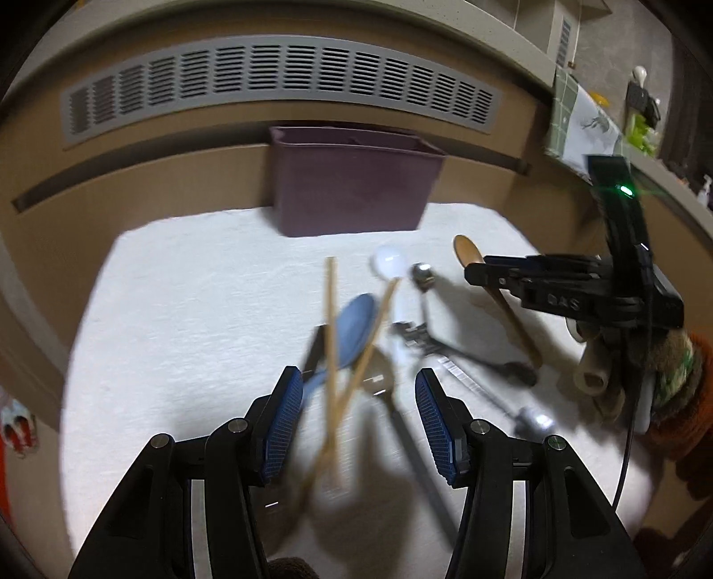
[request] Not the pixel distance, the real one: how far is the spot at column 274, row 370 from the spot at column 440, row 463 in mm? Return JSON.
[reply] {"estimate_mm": 131}
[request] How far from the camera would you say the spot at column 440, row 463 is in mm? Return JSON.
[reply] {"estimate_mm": 76}
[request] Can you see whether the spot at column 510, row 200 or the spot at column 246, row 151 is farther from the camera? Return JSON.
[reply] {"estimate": "spot at column 510, row 200"}
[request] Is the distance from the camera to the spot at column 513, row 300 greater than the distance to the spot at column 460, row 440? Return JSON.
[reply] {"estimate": true}
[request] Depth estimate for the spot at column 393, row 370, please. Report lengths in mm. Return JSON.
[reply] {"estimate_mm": 191}
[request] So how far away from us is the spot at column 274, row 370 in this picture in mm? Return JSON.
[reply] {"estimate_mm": 176}
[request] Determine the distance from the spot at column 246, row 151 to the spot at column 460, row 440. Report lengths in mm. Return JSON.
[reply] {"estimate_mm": 323}
